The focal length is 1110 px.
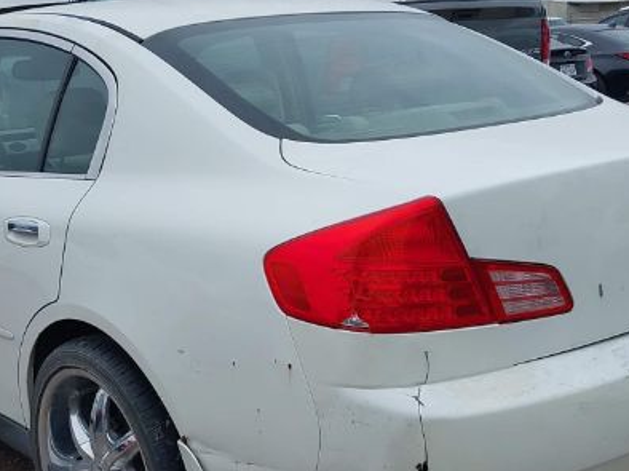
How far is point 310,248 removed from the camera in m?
2.37

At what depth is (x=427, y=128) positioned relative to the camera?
2.95 metres

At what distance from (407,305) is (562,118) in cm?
104

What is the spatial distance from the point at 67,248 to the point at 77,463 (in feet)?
2.17

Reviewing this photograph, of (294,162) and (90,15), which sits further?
(90,15)

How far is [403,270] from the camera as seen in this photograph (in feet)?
7.69

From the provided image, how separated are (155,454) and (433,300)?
0.84 meters

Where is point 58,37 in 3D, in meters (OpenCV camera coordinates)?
(-0.78, -0.60, 3.40)

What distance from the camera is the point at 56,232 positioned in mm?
3001

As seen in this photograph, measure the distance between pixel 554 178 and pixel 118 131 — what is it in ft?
3.85

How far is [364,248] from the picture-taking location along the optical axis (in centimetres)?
234

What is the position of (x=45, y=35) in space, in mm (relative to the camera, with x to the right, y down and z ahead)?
(-833, -616, 3465)

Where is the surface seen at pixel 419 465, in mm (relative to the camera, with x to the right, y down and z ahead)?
(215, 472, 2274)

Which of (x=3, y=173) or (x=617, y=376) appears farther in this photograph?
(x=3, y=173)

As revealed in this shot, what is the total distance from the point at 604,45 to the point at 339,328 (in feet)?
57.9

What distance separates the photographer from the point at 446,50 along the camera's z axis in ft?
11.8

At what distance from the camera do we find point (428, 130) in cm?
294

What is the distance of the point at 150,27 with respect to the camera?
3.24 metres

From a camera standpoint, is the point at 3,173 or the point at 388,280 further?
the point at 3,173

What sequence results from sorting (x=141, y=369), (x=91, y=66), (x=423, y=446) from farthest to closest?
1. (x=91, y=66)
2. (x=141, y=369)
3. (x=423, y=446)

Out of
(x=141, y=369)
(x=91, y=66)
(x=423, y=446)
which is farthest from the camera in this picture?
(x=91, y=66)

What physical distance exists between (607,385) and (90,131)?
5.17 ft

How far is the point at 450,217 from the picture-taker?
2382 millimetres
